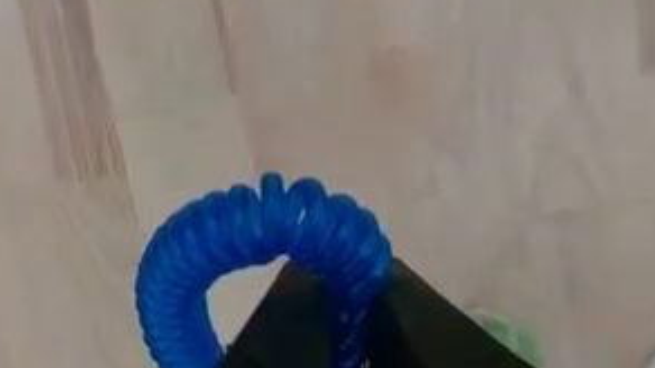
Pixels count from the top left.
Relative to the spot at pixel <375, 330>, the spot at pixel <86, 243> is further back by 17.6 cm.
Relative to the camera, the spot at pixel <93, 117> sits at a depth of 25.4 cm.
From the viewpoint, the spot at pixel <306, 39> is farther than the spot at pixel <312, 317> by approximately 16.5 cm.
